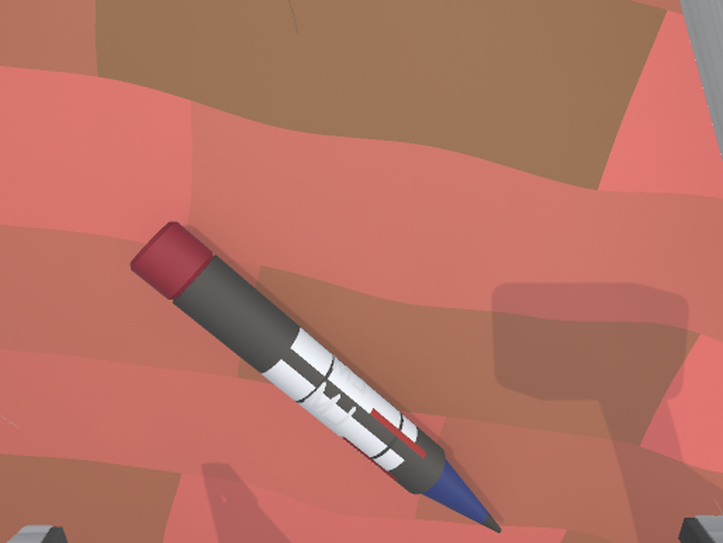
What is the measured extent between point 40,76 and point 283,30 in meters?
0.052

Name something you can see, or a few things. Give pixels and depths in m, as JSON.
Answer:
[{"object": "marker", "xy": [301, 367], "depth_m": 0.117}]

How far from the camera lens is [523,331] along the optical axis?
0.432 feet

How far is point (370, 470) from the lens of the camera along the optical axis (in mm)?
146

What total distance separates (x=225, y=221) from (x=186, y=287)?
1.9cm

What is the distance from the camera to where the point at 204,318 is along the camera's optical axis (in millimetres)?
112

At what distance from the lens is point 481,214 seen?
12.1 cm

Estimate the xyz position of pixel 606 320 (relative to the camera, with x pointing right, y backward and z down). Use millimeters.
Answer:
(63, -131, 13)

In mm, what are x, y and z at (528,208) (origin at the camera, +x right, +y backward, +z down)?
(39, -120, -15)

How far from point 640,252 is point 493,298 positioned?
0.123 ft

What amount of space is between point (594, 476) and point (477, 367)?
5.3 centimetres

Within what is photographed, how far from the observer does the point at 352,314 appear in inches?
5.05

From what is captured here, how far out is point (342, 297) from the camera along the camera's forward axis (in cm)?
12.7

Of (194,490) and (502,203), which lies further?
(194,490)

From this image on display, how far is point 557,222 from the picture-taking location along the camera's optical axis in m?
0.122

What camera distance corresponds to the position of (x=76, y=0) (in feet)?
0.335
